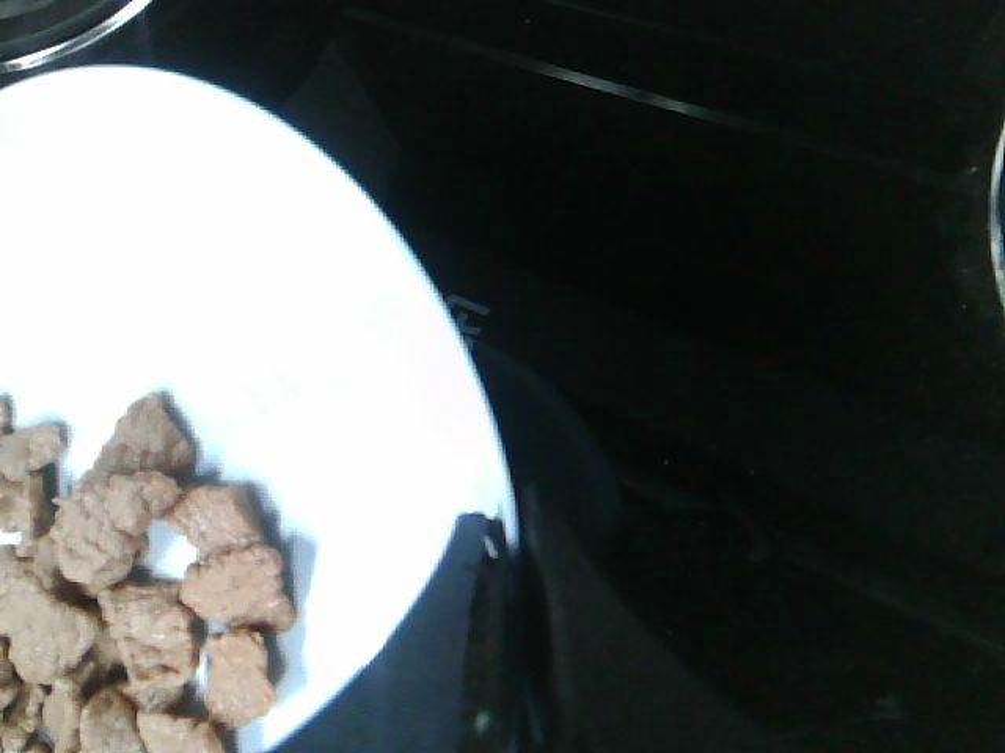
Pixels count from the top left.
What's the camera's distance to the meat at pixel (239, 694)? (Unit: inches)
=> 5.3 in
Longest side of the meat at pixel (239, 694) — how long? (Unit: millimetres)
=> 16 mm
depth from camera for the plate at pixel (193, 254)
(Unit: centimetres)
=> 13.7 cm
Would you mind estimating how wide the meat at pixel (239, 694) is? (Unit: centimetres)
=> 1.1 cm
